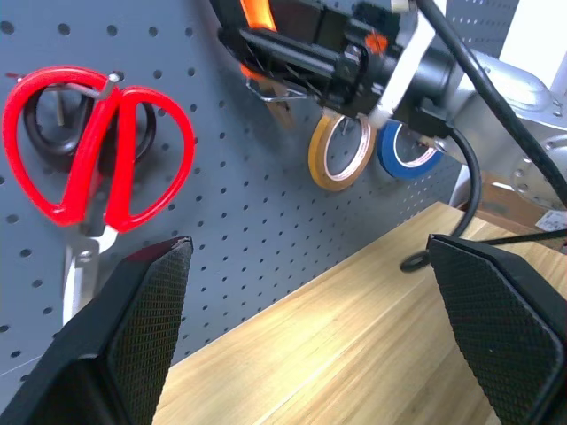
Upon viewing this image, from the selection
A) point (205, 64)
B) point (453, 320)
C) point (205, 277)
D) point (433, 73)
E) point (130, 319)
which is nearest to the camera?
point (130, 319)

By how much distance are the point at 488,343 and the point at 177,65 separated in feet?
0.734

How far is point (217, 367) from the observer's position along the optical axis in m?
0.349

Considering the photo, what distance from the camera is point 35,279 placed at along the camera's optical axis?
0.219m

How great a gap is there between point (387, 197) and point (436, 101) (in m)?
0.306

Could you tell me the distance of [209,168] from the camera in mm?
272

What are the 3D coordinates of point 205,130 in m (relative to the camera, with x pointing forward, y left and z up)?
(0.255, 0.057, 0.061)

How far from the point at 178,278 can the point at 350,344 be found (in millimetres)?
336

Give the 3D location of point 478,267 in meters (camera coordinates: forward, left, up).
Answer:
(0.081, -0.045, -0.013)

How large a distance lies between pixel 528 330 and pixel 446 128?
0.152m

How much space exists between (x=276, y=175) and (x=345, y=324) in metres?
0.200

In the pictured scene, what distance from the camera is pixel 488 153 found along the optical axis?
0.653 feet

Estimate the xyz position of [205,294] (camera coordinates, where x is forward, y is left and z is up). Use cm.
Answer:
(33.7, 7.5, -7.8)

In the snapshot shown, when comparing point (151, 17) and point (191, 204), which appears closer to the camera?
point (151, 17)

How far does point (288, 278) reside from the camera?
41.8cm

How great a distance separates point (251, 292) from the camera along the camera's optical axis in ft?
1.257

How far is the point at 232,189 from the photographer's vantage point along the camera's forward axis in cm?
29.8

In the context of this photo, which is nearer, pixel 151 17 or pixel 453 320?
pixel 453 320

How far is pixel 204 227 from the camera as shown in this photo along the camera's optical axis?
29.8 centimetres

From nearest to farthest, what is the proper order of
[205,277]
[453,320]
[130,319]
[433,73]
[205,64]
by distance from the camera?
[130,319]
[453,320]
[433,73]
[205,64]
[205,277]

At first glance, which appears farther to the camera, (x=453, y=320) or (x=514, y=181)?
(x=514, y=181)

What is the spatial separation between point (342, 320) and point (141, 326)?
1.213ft

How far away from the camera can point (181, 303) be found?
0.309 feet
